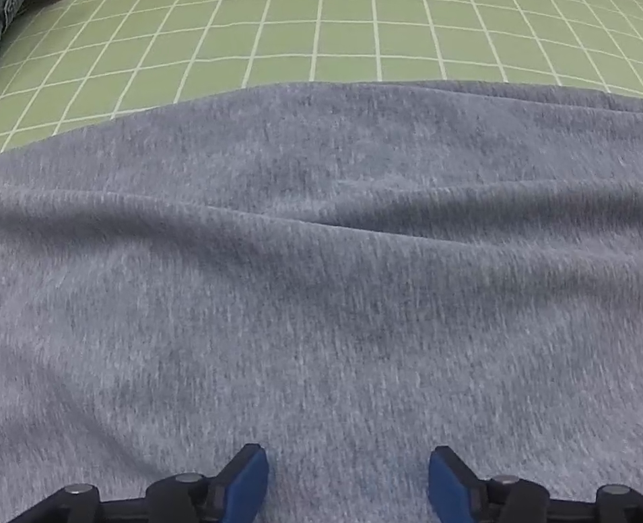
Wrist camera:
Prompt: Give the pixel coordinates of the green grid mat. Return JSON.
Response: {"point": [349, 11]}

Prompt: What depth does the camera see the grey garment at (335, 281) at, in metres? Return JSON.
Response: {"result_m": 0.176}

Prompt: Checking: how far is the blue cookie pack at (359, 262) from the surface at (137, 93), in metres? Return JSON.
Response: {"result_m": null}

